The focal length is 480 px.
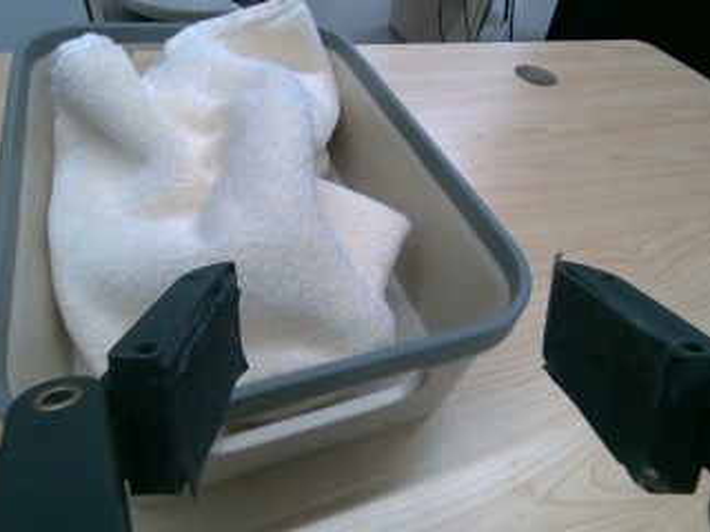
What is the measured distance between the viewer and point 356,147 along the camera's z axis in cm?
32.0

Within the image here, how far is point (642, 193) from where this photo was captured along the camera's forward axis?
40.9cm

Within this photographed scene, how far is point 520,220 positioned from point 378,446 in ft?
0.692

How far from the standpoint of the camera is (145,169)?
0.215 m

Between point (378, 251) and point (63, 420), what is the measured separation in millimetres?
188

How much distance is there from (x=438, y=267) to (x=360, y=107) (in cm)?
12.3

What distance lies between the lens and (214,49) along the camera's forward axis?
0.933ft

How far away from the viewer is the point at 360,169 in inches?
12.55

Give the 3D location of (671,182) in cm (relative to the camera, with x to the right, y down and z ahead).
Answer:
(27.7, -7.3, 42.6)

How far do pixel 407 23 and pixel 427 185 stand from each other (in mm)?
1848

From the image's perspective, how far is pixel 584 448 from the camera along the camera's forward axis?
241mm

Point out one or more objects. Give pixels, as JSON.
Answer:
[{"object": "towel", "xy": [207, 189]}]

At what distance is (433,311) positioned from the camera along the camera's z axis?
0.262 meters

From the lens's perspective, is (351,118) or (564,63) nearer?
(351,118)

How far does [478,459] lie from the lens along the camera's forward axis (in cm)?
22.9

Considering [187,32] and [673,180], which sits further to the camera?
[673,180]

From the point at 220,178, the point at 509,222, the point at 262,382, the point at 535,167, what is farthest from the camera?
the point at 535,167

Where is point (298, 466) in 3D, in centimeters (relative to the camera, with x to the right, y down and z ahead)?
(-2.5, 9.0, 21.5)
